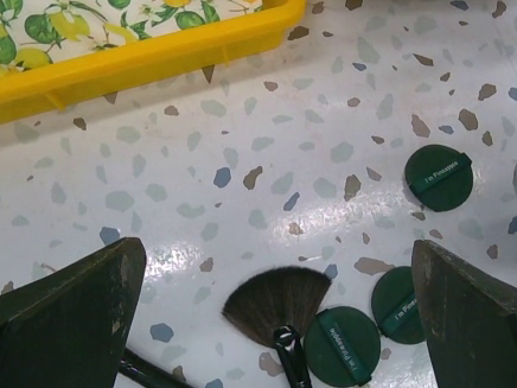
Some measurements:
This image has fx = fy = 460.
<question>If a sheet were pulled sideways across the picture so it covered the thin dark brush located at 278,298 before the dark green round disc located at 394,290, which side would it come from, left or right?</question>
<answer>Left</answer>
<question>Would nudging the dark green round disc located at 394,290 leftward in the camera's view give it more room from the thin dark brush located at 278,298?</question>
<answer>No</answer>
